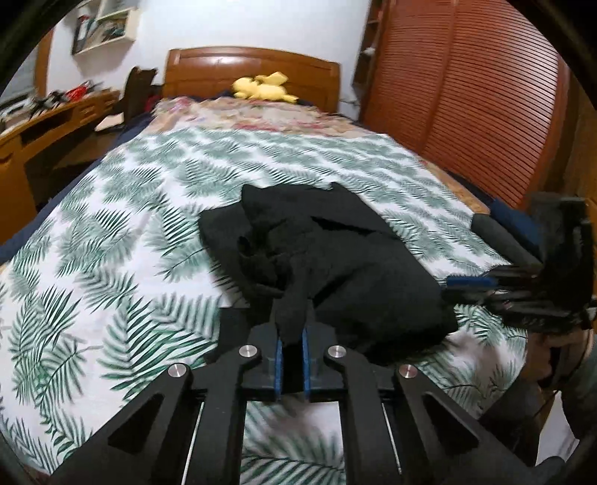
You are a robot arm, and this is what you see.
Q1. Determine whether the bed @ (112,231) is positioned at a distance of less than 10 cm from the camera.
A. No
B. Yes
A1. A

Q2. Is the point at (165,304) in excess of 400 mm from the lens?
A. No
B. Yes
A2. A

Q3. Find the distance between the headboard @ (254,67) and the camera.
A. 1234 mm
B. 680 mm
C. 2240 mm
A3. A

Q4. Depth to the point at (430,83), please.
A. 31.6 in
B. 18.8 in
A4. A

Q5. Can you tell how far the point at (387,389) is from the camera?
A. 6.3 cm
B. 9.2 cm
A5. A

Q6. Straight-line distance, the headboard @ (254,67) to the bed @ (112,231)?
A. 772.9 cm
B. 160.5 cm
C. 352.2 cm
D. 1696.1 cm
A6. B

